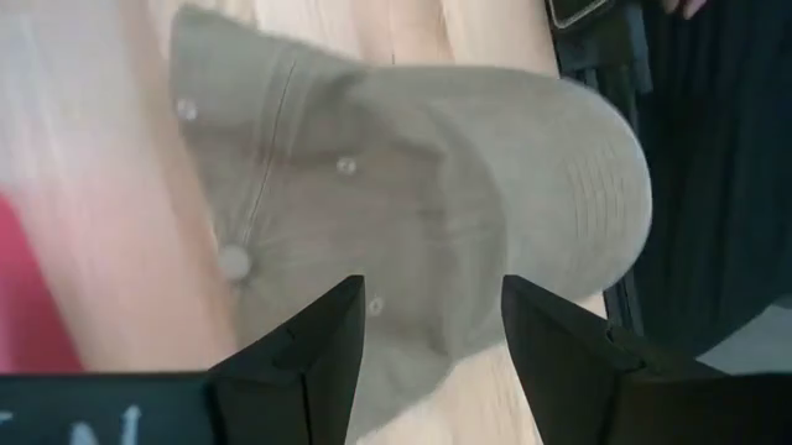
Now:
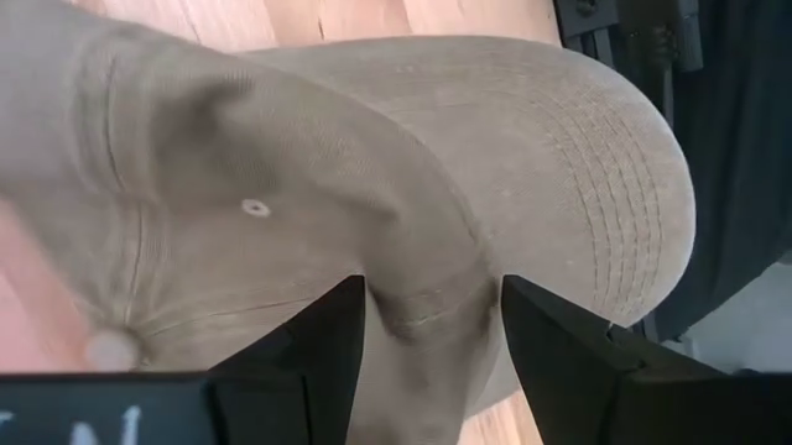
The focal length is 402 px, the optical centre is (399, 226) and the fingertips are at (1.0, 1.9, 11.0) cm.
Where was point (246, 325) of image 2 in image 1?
[322, 256]
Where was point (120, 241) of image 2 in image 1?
[251, 182]
